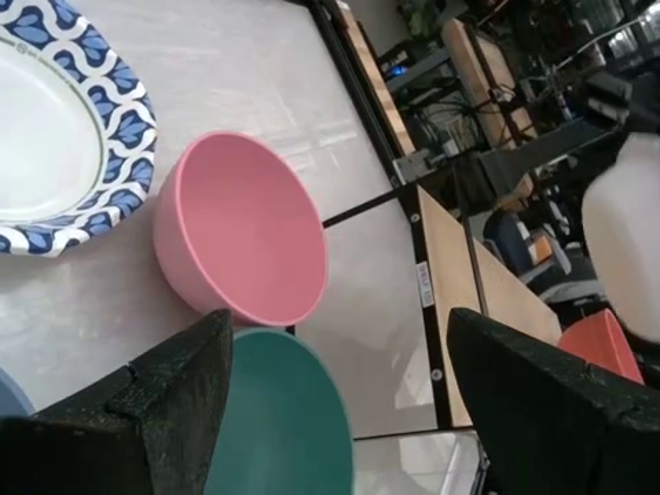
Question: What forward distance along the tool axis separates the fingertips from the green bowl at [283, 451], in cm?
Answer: Around 16.9 cm forward.

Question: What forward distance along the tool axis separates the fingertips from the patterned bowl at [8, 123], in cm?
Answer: Around 20.4 cm forward.

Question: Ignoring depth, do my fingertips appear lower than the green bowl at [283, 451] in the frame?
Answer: Nope.

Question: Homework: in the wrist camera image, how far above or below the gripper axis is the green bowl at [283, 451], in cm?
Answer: Approximately 20.3 cm down.

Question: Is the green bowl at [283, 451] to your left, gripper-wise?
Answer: yep

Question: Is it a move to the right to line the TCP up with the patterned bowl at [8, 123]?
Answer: nope

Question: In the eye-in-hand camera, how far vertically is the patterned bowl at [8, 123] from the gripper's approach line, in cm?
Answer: About 3.6 cm up.

